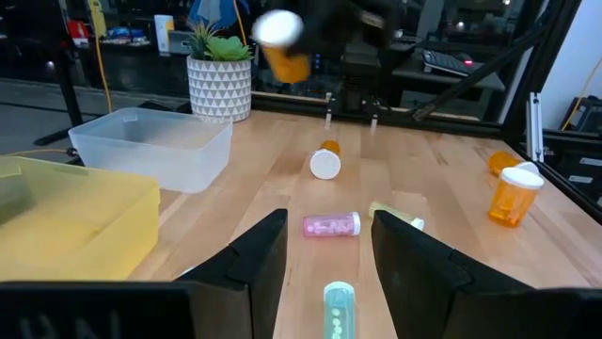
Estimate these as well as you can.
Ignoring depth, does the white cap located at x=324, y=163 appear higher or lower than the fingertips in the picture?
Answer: higher
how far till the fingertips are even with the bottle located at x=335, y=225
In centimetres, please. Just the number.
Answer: 20.3
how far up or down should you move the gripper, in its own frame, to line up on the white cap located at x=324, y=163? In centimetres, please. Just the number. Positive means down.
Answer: +8.6
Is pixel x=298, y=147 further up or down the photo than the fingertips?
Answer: up
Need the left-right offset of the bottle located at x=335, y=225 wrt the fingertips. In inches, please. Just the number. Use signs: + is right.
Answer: +1.0
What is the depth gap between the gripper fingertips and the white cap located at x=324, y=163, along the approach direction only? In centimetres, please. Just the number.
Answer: 33.2
